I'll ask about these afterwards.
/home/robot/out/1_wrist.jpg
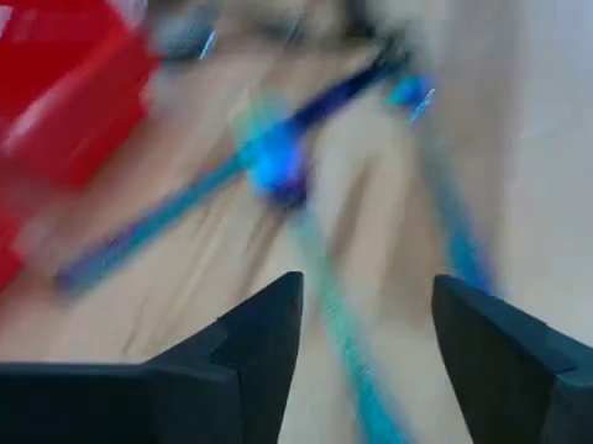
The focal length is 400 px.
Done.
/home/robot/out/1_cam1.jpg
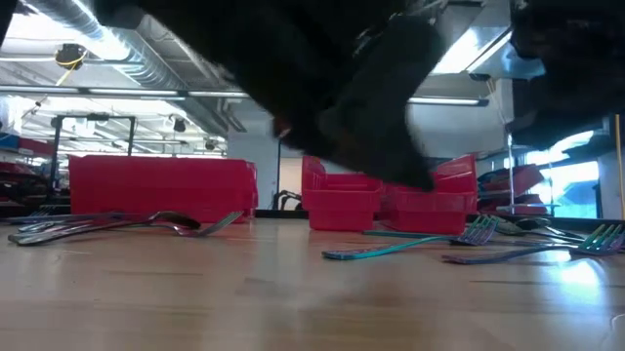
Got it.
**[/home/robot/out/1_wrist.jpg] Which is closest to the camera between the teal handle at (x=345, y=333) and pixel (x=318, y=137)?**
the teal handle at (x=345, y=333)

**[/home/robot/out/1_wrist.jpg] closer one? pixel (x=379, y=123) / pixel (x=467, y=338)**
pixel (x=467, y=338)

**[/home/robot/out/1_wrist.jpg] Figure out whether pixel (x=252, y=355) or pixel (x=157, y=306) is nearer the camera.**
pixel (x=252, y=355)

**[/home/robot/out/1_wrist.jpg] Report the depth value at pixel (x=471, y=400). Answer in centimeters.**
7.8 cm

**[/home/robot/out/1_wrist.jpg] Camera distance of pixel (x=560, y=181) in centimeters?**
16.7 cm

